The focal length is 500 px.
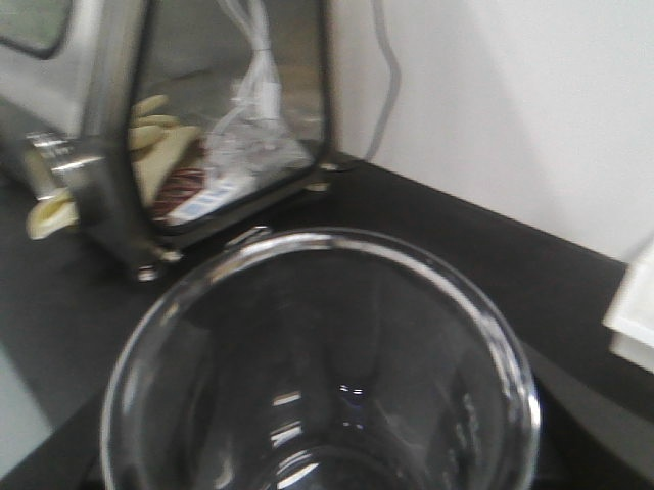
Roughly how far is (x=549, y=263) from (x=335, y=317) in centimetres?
73.9

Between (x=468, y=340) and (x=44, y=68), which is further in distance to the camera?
(x=44, y=68)

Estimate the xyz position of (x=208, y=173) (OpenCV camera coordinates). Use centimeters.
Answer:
(-20.3, -9.5, 86.7)

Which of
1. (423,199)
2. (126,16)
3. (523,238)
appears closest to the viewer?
(126,16)

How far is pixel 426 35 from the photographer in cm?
85.5

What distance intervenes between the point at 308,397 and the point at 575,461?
0.058m

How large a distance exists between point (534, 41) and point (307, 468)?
30.13 inches

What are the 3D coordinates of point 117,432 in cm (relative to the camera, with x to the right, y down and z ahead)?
(-3.4, 3.3, 8.2)

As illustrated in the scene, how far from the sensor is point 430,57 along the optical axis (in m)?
0.870

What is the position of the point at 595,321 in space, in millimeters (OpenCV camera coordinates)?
(350, 122, 665)

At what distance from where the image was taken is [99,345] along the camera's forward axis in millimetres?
632

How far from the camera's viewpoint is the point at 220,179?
2.872ft

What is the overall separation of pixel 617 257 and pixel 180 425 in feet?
2.680

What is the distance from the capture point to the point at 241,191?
2.892ft

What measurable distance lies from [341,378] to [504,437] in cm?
4.2

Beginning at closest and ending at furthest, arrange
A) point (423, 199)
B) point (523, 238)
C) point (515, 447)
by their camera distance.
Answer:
point (515, 447) < point (523, 238) < point (423, 199)

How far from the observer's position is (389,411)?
0.116 m

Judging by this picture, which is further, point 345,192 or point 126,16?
point 345,192

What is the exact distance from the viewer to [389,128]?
998 millimetres

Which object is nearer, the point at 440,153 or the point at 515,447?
the point at 515,447

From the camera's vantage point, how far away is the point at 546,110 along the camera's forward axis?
769 mm

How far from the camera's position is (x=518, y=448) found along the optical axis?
0.261 feet

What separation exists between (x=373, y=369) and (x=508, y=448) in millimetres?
38
